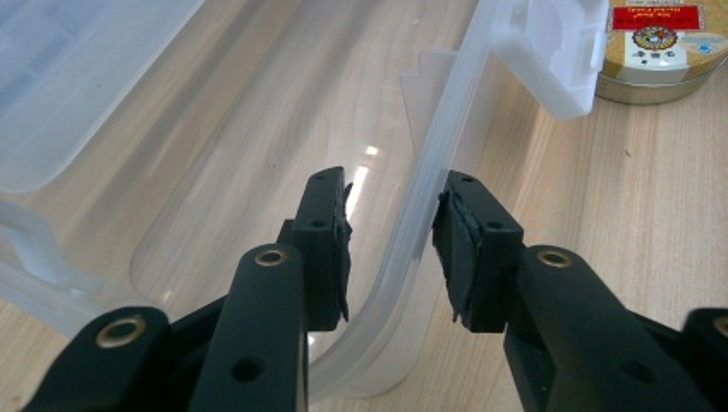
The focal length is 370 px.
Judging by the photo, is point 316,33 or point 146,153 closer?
point 146,153

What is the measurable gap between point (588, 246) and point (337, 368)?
0.429 ft

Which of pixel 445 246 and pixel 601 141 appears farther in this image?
pixel 601 141

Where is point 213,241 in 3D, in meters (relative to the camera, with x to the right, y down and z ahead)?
(-0.086, 0.020, 0.212)

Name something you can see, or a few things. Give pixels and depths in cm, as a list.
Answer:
- box wall (430, 172): 10.6 cm

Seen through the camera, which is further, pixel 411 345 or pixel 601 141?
pixel 601 141

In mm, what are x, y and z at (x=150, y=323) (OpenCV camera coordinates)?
(-35, 19, 61)

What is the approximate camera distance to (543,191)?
18.1 centimetres

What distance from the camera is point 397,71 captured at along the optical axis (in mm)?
244

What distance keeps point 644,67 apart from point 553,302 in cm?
17.2

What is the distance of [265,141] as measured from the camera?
24.0 centimetres

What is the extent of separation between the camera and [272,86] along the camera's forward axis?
26.5 centimetres

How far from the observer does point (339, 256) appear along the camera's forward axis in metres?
0.085

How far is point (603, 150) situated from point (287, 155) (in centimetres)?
17.3

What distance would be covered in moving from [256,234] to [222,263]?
0.024 metres

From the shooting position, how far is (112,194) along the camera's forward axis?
25.0cm

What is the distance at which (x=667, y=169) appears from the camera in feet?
0.566

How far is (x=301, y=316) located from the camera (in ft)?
0.205
